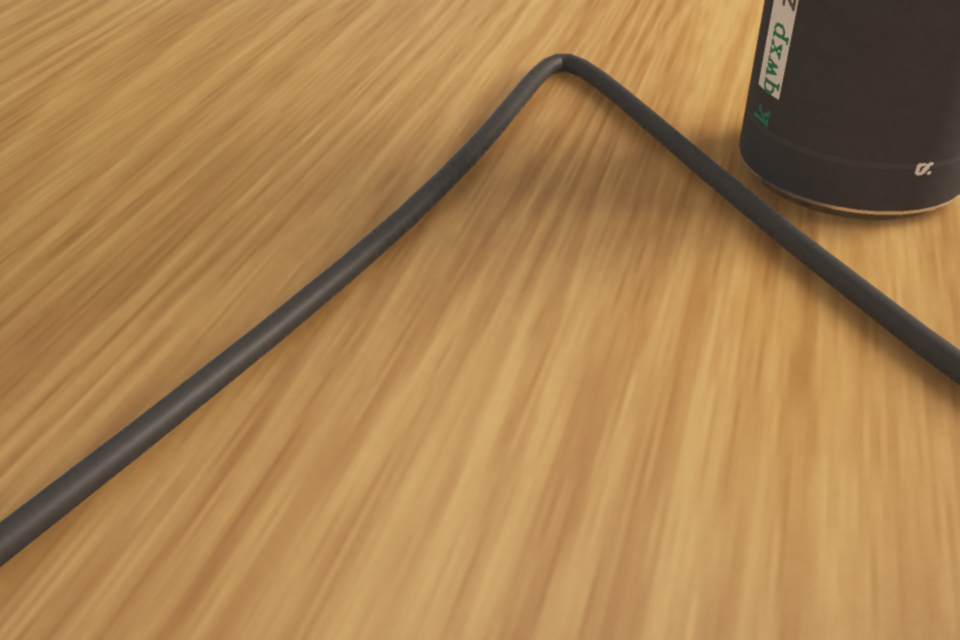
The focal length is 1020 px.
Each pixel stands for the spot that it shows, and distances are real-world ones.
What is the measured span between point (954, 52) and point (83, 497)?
22.6 centimetres

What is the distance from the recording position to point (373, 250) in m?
0.26

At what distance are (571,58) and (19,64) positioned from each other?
0.20m

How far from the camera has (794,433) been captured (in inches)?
8.42

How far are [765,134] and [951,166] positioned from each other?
5.0 cm

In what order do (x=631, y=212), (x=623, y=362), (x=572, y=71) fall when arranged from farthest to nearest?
(x=572, y=71) → (x=631, y=212) → (x=623, y=362)

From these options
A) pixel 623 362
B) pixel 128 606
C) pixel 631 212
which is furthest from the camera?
pixel 631 212

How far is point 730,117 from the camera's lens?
0.34 metres

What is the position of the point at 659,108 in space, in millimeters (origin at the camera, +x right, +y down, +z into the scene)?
(61, -71, 346)

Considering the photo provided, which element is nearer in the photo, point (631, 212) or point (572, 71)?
point (631, 212)

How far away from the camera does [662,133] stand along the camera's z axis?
12.53 inches

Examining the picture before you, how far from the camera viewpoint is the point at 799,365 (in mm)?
233

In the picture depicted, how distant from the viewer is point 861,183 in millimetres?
276

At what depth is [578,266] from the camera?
265mm

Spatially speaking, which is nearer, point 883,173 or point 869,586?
point 869,586

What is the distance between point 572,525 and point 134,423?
0.292 feet

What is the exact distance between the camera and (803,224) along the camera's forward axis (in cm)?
28.4

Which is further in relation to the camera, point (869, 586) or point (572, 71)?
point (572, 71)

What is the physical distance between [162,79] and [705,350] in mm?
224

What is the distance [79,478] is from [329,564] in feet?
0.17

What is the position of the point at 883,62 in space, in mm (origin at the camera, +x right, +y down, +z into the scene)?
(101, -65, 257)

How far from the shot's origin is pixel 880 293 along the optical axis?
24.5 cm

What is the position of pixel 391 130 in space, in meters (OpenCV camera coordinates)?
(-0.028, -0.061, 0.329)
